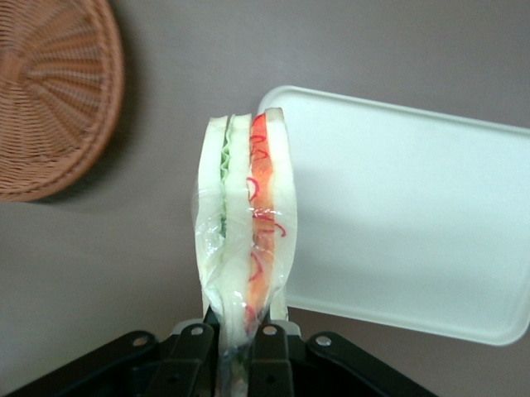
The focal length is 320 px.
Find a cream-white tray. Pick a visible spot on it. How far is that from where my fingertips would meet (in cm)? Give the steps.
Where the fingertips would meet: at (243, 305), depth ≈ 16.3 cm
Cream-white tray: at (405, 223), depth ≈ 38.9 cm
Ahead = object depth − fingertip depth = 38.9 − 16.3 = 22.6 cm
Right of the fingertips ≈ 18.0 cm
Down from the fingertips ≈ -2.7 cm
Distance = √(ahead² + right² + down²) = √(22.6² + 18.0² + (-2.7)²) = 29.0 cm
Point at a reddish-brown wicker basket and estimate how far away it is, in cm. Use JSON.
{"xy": [50, 98], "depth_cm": 37.0}
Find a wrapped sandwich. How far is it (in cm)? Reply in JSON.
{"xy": [246, 235], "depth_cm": 13.9}
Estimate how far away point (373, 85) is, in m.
0.36
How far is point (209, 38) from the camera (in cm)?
36.0
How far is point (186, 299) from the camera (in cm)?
42.9
